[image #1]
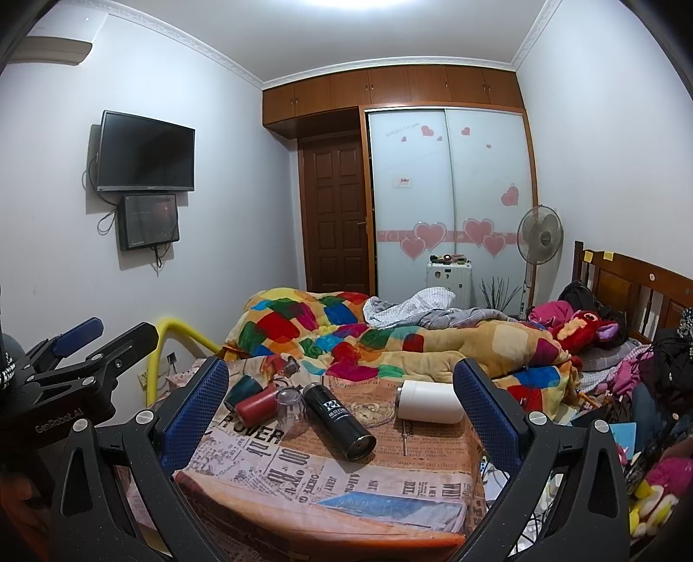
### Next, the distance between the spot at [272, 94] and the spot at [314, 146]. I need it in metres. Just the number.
0.86

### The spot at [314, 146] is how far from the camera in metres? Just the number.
2.91

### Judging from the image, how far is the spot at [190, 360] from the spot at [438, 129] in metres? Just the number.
2.70

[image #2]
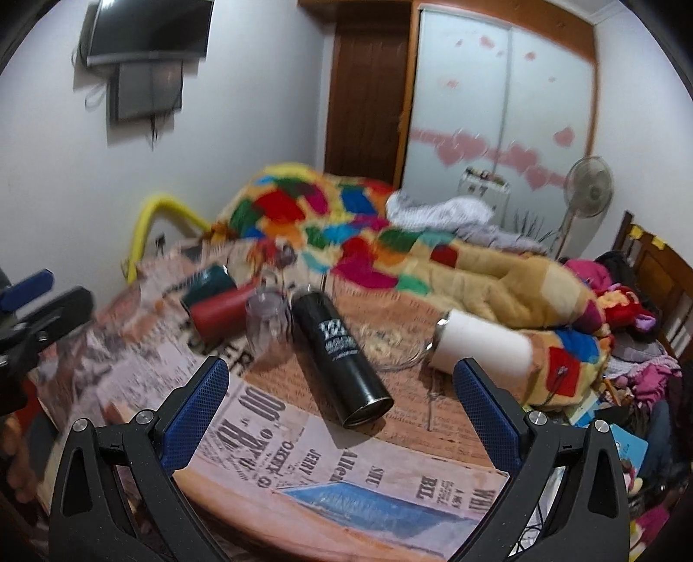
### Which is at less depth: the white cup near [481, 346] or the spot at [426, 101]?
white cup near [481, 346]

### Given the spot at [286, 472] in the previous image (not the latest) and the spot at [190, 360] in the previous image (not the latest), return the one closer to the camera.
spot at [286, 472] in the previous image (not the latest)

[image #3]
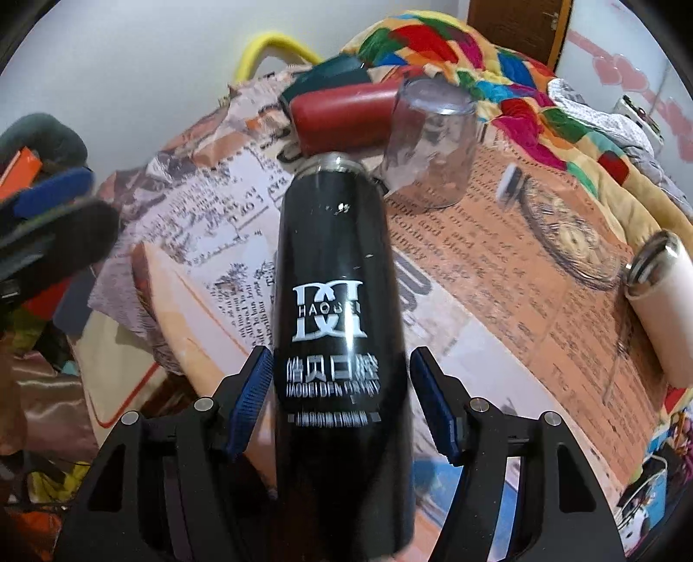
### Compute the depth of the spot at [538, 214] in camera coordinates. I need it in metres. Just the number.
0.18

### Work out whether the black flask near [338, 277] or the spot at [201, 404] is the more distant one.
black flask near [338, 277]

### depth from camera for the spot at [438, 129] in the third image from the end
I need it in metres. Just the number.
1.96

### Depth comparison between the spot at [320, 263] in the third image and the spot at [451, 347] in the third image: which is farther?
spot at [451, 347] in the third image

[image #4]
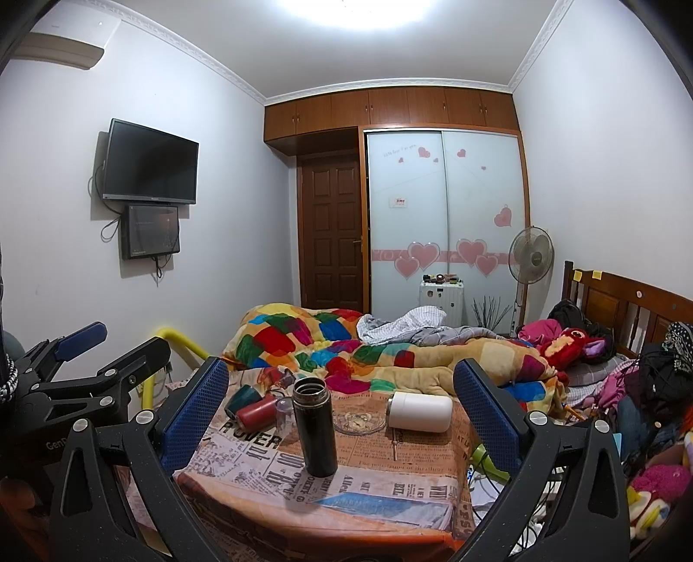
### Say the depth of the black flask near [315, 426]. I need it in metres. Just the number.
0.38

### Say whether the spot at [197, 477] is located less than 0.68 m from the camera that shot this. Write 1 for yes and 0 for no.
1

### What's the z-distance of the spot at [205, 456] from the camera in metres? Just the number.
0.44

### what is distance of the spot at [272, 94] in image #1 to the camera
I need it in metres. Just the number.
2.21

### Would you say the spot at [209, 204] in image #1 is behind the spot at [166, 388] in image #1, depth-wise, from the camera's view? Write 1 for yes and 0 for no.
1

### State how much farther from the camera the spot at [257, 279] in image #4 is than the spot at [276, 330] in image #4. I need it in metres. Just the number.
1.42

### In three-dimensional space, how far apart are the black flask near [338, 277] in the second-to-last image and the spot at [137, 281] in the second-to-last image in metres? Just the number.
0.22

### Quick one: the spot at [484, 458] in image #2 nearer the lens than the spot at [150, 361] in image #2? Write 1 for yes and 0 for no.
1

